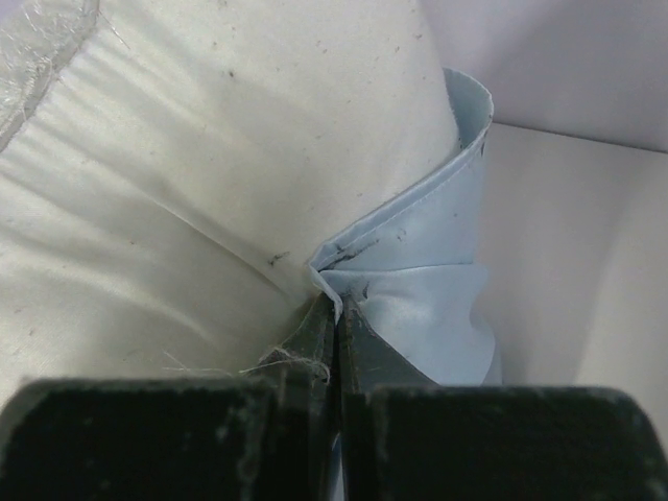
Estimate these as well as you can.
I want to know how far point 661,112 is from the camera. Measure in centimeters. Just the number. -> 64.1
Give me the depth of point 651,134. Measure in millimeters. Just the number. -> 676
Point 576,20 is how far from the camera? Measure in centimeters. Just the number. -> 59.2
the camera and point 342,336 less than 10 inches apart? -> yep
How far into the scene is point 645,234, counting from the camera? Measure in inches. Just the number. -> 24.4
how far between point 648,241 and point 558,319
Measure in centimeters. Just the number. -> 17.7
